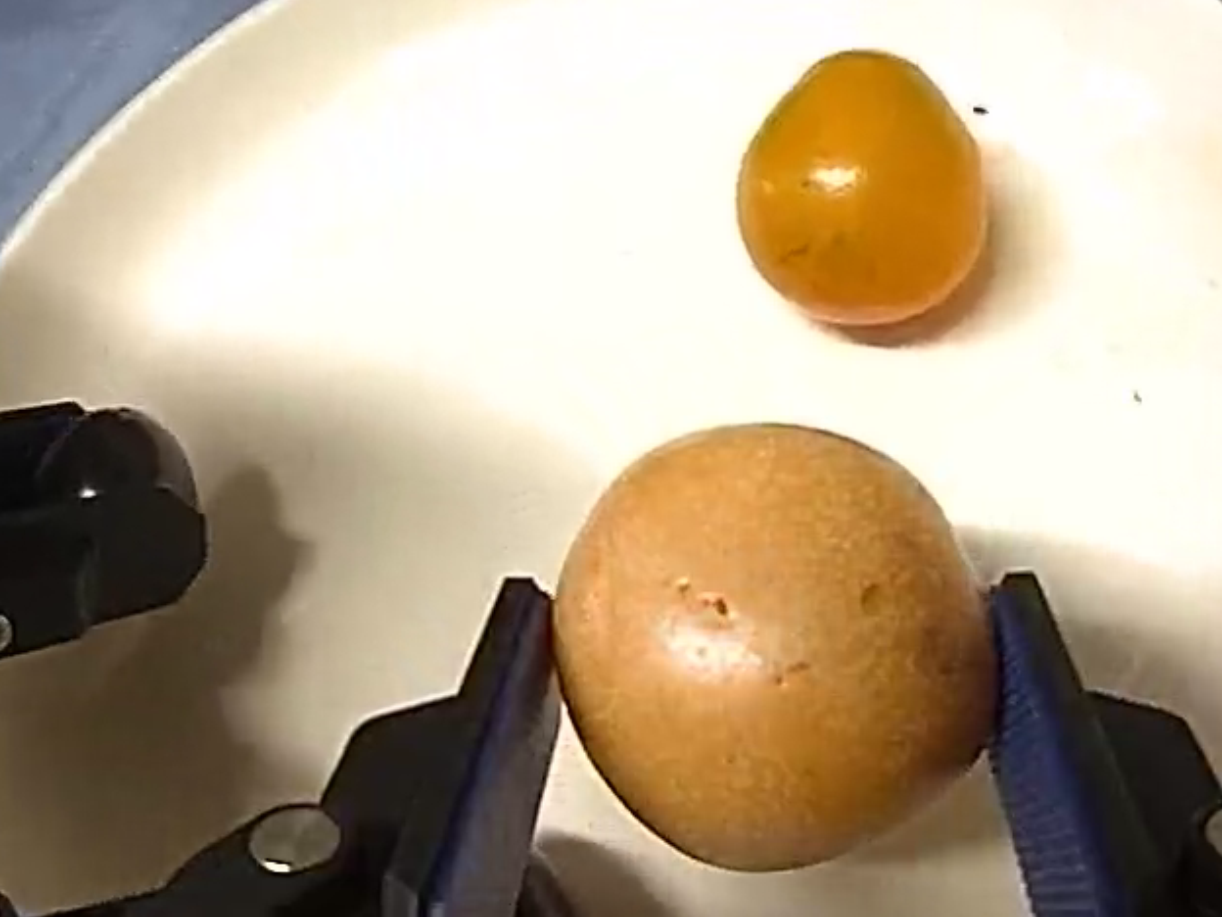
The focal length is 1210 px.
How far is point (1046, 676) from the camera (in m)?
0.099
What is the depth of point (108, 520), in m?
0.156
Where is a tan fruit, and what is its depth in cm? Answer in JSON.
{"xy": [776, 673], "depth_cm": 9.8}
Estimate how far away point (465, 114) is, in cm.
23.7
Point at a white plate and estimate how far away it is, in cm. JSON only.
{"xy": [418, 257], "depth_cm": 22.1}
